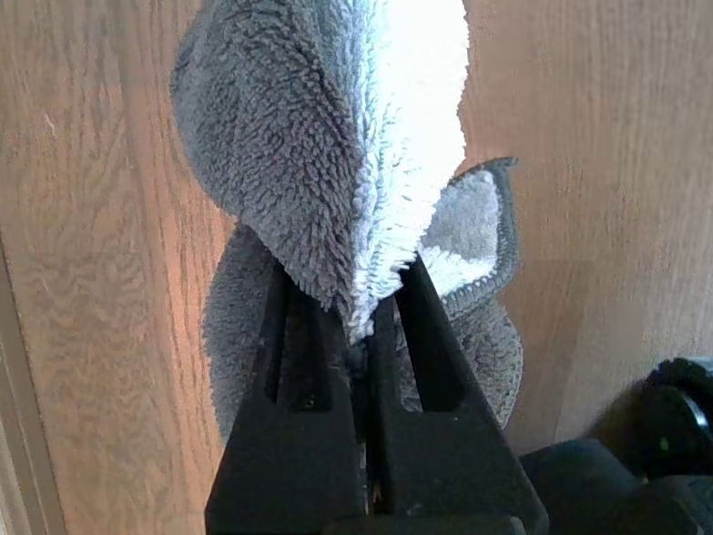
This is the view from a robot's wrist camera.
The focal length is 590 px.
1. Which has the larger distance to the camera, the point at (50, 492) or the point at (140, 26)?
the point at (50, 492)
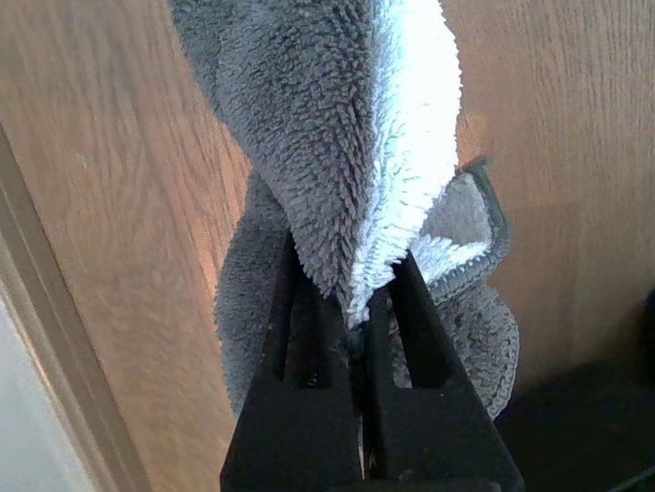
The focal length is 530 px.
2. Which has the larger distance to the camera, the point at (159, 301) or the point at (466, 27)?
the point at (159, 301)
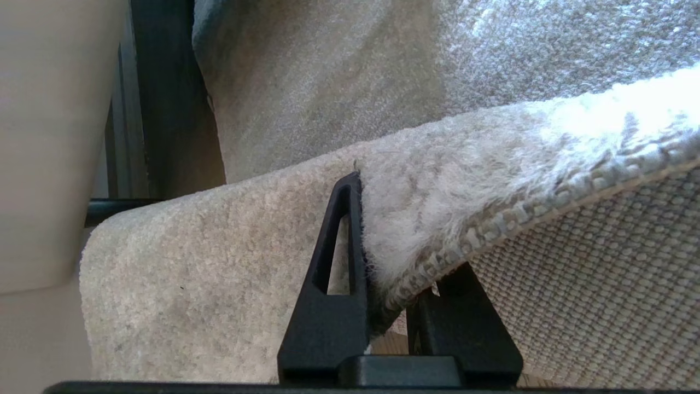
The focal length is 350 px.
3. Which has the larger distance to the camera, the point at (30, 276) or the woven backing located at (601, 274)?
the point at (30, 276)
